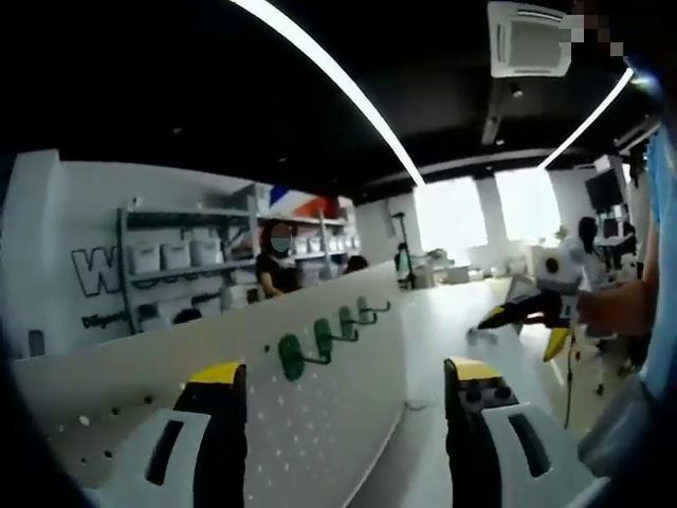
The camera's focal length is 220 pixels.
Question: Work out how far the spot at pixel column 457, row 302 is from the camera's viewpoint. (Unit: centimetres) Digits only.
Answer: 128.0

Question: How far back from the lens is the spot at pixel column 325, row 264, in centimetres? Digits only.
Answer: 378.1

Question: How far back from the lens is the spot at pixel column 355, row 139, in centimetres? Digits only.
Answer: 308.9

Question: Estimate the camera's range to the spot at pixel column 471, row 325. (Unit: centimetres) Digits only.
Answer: 87.0

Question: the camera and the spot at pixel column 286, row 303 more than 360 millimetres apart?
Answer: No.

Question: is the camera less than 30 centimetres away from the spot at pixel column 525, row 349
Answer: No.

